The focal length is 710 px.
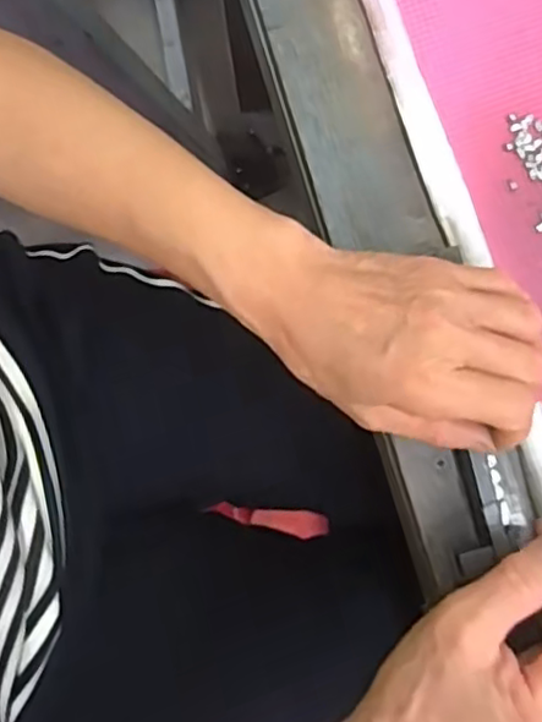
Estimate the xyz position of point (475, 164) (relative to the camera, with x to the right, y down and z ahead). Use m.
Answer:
(0.113, -0.108, 0.369)

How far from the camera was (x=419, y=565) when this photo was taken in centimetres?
40.0

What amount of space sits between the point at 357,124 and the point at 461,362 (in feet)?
0.52

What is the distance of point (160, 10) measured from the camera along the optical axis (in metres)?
0.90

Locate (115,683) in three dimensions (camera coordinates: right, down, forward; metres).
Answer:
(-0.104, 0.208, 0.580)

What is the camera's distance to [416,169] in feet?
1.23

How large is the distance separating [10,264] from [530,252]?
354mm

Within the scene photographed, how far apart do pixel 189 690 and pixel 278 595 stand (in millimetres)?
83

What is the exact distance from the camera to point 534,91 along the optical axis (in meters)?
0.36

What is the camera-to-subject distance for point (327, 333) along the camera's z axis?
1.025 ft

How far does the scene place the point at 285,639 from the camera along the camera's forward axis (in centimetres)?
58.2

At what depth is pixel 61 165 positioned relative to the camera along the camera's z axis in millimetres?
318

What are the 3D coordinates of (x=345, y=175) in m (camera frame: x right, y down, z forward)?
(0.042, -0.106, 0.384)

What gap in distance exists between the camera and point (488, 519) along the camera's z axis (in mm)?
355

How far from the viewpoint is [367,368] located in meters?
0.31
